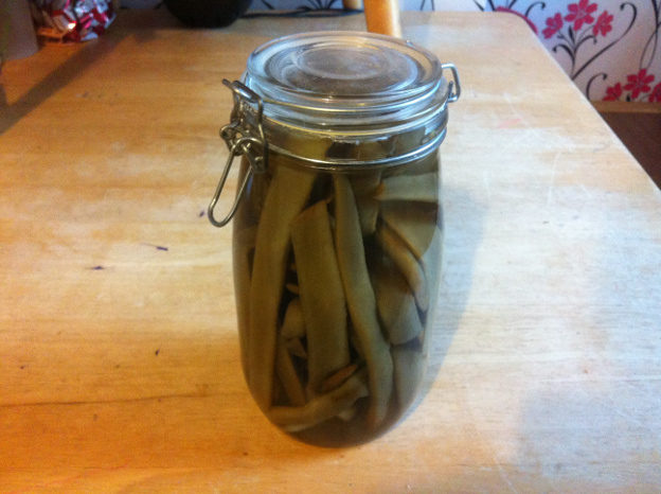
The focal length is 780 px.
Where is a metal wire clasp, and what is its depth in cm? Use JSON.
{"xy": [242, 143], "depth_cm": 38.3}
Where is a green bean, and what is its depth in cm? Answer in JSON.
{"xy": [360, 299], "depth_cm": 38.6}
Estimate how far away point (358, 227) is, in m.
0.378
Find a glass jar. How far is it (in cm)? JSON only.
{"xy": [336, 226], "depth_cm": 37.6}
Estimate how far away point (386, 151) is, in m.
0.373
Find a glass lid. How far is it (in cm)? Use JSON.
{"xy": [346, 81], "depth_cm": 38.0}
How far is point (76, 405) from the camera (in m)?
0.466
